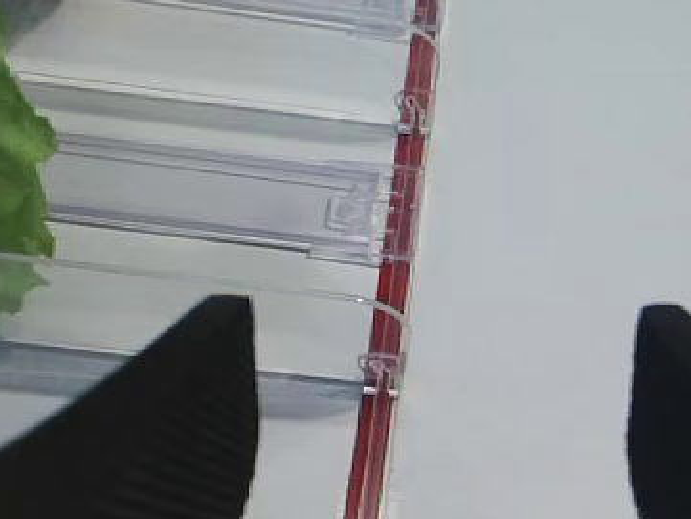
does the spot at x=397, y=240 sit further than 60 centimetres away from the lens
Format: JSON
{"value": false}

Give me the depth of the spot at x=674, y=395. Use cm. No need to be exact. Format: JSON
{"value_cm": 10}

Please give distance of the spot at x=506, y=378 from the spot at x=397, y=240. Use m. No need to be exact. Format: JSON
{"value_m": 0.07}

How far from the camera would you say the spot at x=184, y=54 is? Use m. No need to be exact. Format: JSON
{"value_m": 0.42}

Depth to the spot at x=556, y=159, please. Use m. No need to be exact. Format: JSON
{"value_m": 0.39}

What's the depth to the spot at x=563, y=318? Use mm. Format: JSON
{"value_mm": 357}

